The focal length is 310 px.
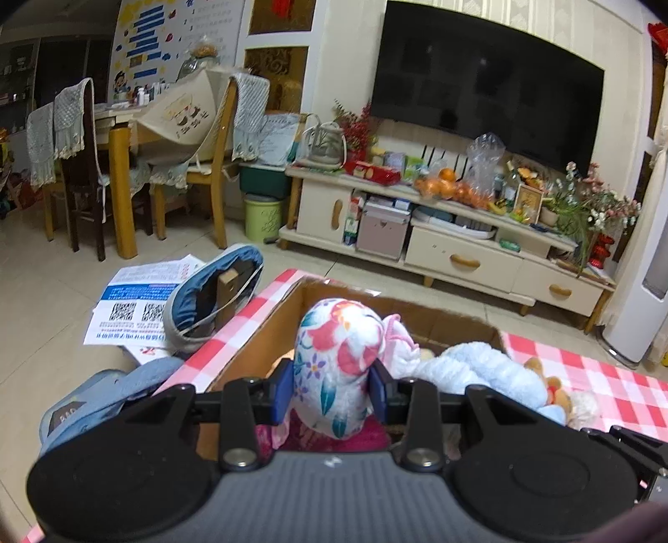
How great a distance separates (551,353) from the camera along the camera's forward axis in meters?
0.409

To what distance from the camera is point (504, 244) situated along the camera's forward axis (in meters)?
1.202

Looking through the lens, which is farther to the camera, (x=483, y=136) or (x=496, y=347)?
(x=483, y=136)

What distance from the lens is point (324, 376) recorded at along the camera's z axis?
12.2 centimetres

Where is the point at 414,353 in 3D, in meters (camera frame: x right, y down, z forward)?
(0.042, 0.032, 0.154)

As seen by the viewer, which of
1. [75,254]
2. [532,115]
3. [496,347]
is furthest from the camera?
[75,254]

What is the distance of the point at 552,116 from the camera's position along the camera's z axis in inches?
40.24

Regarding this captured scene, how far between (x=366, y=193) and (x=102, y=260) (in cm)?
132.2

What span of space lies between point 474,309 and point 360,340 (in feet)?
4.342

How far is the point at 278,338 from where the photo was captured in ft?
0.842

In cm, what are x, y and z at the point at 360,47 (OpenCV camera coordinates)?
(13.5, -121.1, 119.1)

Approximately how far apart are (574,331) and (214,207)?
189.2 centimetres

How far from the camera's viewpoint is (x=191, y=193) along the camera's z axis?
1.740 metres

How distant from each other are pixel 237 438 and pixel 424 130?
1.564m

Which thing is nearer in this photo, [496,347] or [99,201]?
[496,347]

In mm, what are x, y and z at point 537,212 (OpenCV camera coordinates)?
(932, -357, 1159)

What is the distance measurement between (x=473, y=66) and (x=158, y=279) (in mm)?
1509

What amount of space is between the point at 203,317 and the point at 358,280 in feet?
3.156

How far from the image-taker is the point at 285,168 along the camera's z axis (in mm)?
1320

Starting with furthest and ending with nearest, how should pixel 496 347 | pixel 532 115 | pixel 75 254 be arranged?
pixel 75 254, pixel 532 115, pixel 496 347

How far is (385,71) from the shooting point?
1.185 metres

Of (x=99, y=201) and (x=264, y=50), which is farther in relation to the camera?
(x=264, y=50)

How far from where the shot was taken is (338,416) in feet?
0.408
